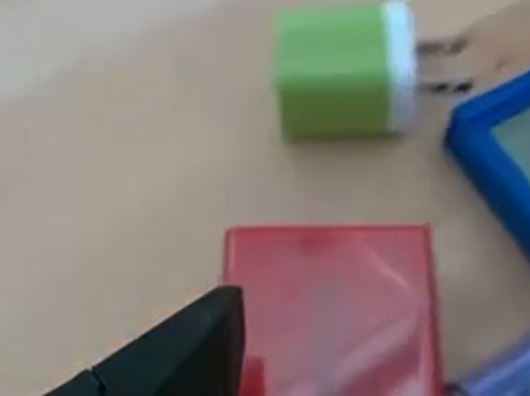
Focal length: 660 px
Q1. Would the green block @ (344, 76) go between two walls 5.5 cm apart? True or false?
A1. true

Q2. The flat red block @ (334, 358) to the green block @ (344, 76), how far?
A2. 6.8 cm

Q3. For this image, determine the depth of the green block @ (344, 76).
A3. 16.0 cm

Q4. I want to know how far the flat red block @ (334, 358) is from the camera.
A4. 12.8 cm

